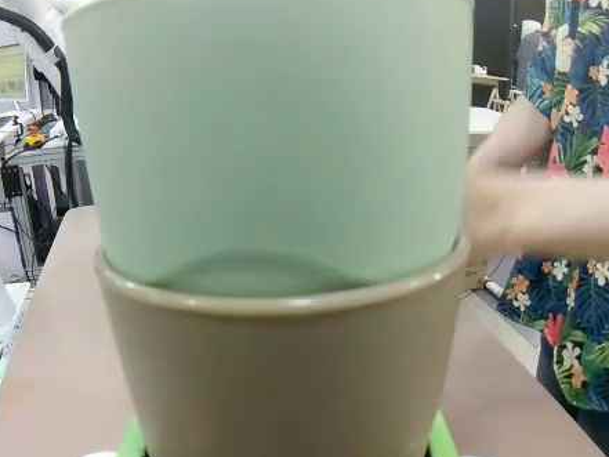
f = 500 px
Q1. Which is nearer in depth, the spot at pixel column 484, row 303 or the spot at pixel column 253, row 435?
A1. the spot at pixel column 253, row 435

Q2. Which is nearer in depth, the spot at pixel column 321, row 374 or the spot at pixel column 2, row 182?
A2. the spot at pixel column 321, row 374

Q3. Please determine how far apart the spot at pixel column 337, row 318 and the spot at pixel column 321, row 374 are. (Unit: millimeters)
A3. 11 mm

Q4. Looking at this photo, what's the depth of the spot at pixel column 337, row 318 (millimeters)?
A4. 74 mm

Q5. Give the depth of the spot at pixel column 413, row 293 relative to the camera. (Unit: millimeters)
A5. 78 mm

